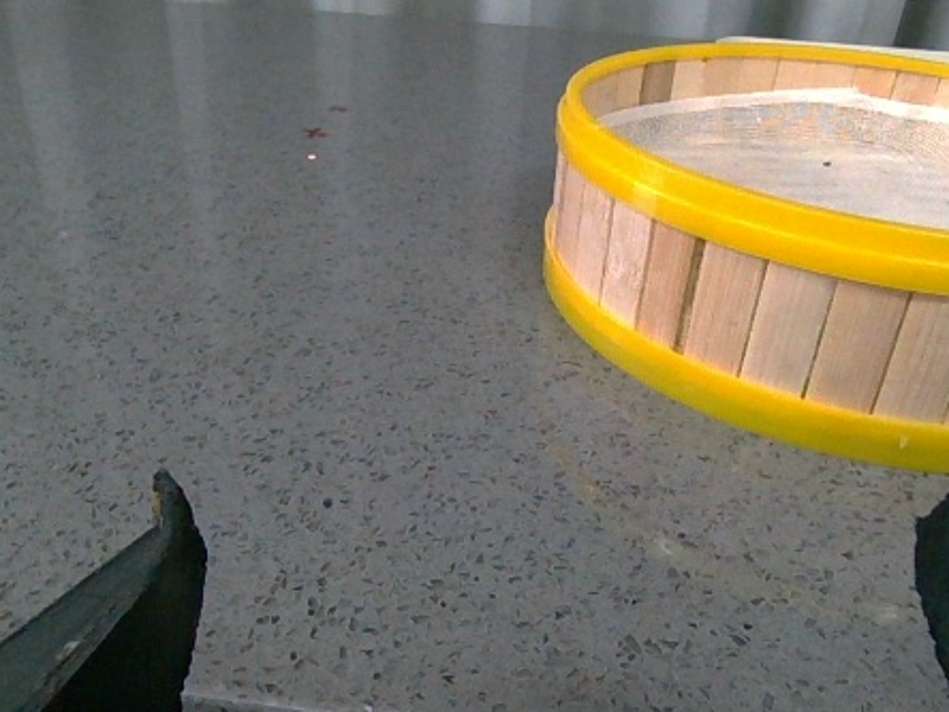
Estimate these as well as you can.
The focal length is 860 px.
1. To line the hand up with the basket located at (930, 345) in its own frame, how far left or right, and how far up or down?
right by 10.5 cm, then down by 3.2 cm
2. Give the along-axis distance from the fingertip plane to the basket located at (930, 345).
10.8 cm
